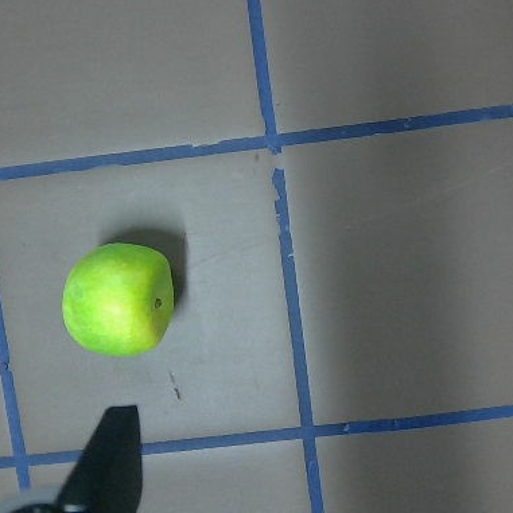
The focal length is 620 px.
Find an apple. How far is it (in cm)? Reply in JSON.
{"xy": [117, 296], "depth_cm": 42.7}
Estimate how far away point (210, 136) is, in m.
0.49
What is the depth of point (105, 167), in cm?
49.2
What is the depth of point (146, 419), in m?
0.51
